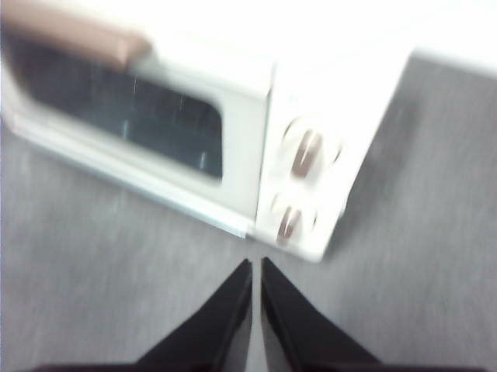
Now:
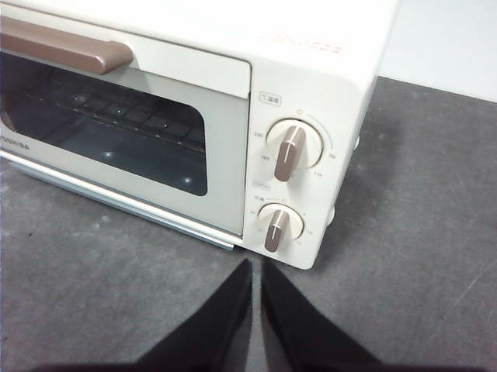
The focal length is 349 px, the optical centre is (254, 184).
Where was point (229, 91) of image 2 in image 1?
[248, 89]
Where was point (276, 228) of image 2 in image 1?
[287, 226]
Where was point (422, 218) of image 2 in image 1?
[434, 206]
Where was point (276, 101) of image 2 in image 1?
[296, 101]
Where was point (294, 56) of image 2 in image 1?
[318, 60]
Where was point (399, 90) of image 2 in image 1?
[420, 65]
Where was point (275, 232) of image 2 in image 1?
[287, 229]
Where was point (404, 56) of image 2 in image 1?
[428, 29]
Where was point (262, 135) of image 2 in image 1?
[280, 132]
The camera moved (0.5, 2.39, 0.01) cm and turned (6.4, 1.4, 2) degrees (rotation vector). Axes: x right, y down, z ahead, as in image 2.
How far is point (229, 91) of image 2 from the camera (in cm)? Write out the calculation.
In image 1: (248, 89)
Lens distortion: small
With the camera's turn undone = (248, 89) rotated by (-6.4, -1.4, -2) degrees = (237, 130)
Shift in y = 130 − 91 = 39 px
Pixels from centre = 130 − 184 = -54 px
Depth = (focal length × move down − pixels from centre × move ahead) ÷ shift = (349 × 2.39 − (-54) × 0.01) ÷ 39 = (834.11 − (-0.54)) ÷ 39 = 834.65 ÷ 39 = 21.4 cm
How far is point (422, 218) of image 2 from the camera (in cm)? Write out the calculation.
In image 1: (434, 206)
Lens distortion: small
With the camera's turn undone = (434, 206) rotated by (-6.4, -1.4, -2) degrees = (427, 239)
Shift in y = 239 − 218 = 21 px
Pixels from centre = 239 − 184 = 55 px
Depth = (focal length × move down − pixels from centre × move ahead) ÷ shift = (349 × 2.39 − 55 × 0.01) ÷ 21 = (834.11 − 0.55) ÷ 21 = 833.56 ÷ 21 = 39.7 cm
